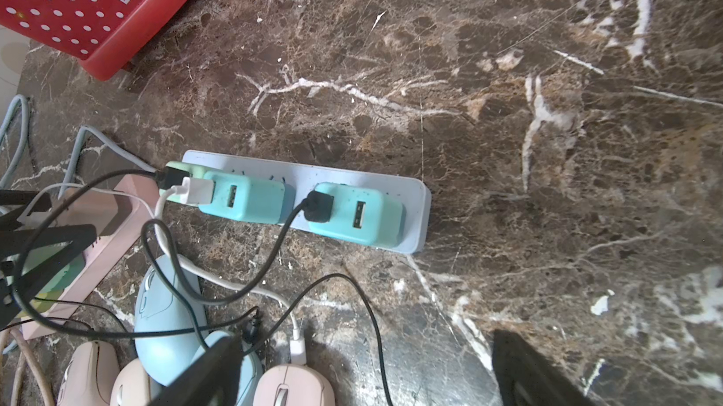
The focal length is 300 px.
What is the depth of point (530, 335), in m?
0.171
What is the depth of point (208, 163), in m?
0.258
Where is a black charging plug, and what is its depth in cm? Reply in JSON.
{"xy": [318, 201], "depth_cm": 13.8}
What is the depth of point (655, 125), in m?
0.163
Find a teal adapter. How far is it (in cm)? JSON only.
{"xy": [365, 221], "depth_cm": 14.2}
